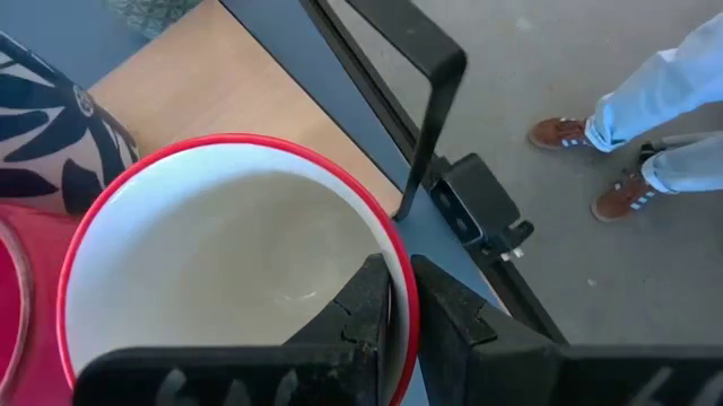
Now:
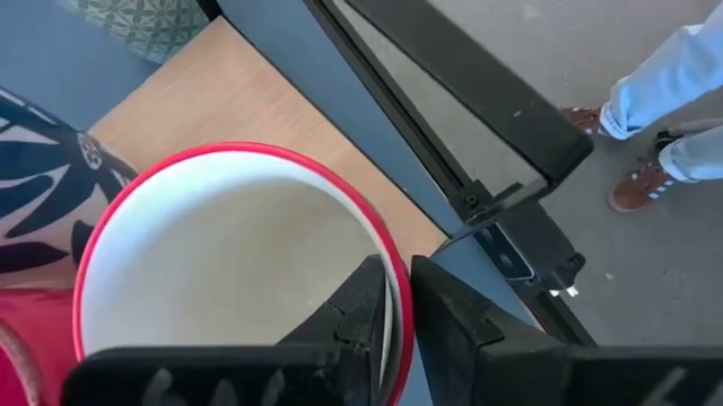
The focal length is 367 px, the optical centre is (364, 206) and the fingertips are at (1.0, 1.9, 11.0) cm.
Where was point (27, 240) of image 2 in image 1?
[22, 167]
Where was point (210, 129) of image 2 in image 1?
[203, 98]
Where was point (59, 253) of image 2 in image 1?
[50, 187]
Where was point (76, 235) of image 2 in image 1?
[66, 172]
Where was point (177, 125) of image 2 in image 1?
[168, 91]
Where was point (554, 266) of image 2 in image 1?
[501, 227]
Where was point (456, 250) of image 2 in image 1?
[420, 218]
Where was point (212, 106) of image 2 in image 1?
[202, 77]
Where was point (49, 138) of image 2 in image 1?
[46, 80]
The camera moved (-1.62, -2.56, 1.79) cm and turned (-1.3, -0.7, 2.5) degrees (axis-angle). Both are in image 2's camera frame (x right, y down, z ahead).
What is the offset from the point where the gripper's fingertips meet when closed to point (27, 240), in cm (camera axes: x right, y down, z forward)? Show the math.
In image 1: (22, 167)
Lens distortion: small
Corrected for the turn = (22, 167) rotated by (1.3, 0.7, -2.5) degrees = (28, 174)
Disparity in y = 174 - 240 = -66 px
Pixels from centre = 174 - 206 = -32 px
Depth = (focal length * move down - pixels from centre * move ahead) / disparity = (367 * (-2.56) - (-32) * 1.79) / (-66) = (-939.52 - (-57.28)) / (-66) = -882.24 / (-66) = 13.4 cm
Right of the camera ≈ -12.5 cm
Down from the camera ≈ 1.3 cm
From the fingertips = (right, down, depth) - fingertips = (-12.5, 1.3, 13.4) - (1.0, 1.9, 11.0) = (-13.5, -0.6, 2.4) cm
Between the fingers? no
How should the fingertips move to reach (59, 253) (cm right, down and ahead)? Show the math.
In image 1: (50, 187)
Lens distortion: small
Corrected for the turn = (50, 187) rotated by (1.3, 0.7, -2.5) degrees = (57, 192)
Disparity in y = 192 - 253 = -61 px
Pixels from centre = 192 - 206 = -14 px
Depth = (focal length * move down - pixels from centre * move ahead) / disparity = (367 * (-2.56) - (-14) * 1.79) / (-61) = (-939.52 - (-25.06)) / (-61) = -914.46 / (-61) = 15.0 cm
Right of the camera ≈ -12.7 cm
Down from the camera ≈ 1.9 cm
From the fingertips = (right, down, depth) - fingertips = (-12.7, 1.9, 15.0) - (1.0, 1.9, 11.0) = (-13.7, 0.0, 4.0) cm
Between the fingers? no
